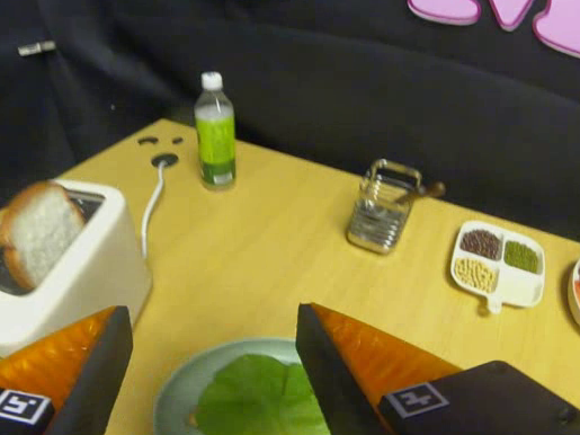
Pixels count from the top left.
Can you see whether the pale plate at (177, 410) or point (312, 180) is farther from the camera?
Point (312, 180)
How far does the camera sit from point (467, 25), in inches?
17.7 inches
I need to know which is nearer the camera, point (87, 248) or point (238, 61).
Point (87, 248)
